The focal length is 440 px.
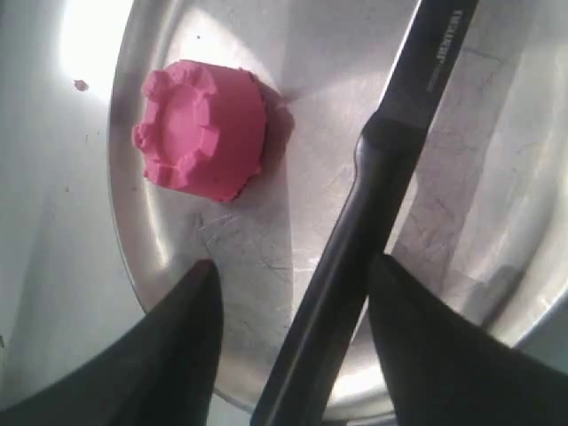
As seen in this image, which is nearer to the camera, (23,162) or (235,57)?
(235,57)

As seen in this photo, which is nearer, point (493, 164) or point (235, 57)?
point (493, 164)

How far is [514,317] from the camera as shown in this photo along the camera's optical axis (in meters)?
0.131

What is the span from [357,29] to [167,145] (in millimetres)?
104

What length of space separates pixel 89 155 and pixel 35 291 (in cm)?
12.3

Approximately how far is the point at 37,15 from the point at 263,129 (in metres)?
0.341

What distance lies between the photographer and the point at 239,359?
0.639 ft

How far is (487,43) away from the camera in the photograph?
0.487 feet

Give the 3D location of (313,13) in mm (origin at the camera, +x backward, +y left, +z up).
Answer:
(-197, -14, 81)

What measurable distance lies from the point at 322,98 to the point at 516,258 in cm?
9.9

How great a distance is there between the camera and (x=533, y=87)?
0.136 metres

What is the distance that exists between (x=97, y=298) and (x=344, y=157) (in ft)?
0.669

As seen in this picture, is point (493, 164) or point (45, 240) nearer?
point (493, 164)

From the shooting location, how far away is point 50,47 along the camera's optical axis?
39.3cm

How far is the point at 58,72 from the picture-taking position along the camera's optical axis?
1.234ft

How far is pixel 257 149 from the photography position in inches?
8.08

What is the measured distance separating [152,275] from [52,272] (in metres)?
0.142

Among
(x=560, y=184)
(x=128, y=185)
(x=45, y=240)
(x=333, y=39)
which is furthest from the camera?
(x=45, y=240)

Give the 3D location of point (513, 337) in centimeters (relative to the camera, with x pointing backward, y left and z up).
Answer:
(-13.0, -6.8, -4.2)

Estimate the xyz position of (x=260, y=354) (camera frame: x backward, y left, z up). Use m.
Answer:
(-0.192, 0.010, -0.070)

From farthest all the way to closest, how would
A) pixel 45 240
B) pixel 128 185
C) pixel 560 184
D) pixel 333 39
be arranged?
1. pixel 45 240
2. pixel 128 185
3. pixel 333 39
4. pixel 560 184

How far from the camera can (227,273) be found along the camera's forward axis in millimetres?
214

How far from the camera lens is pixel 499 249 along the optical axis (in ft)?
0.452
